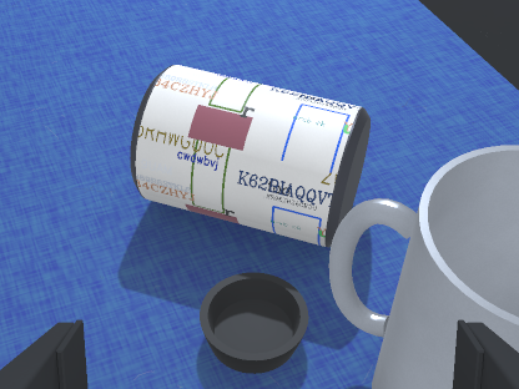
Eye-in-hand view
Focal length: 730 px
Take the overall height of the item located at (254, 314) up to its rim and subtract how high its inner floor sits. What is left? 1.3cm
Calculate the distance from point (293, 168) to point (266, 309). 7.1cm
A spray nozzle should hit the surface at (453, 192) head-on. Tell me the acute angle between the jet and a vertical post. 90°
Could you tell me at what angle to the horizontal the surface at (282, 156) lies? 43°
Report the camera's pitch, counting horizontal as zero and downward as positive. 44°
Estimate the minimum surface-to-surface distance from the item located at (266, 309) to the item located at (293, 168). 2.5cm
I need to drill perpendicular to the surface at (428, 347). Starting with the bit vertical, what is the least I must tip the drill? 90°
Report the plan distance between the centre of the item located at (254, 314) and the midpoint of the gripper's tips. 12.5cm
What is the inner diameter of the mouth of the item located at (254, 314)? 4.3cm
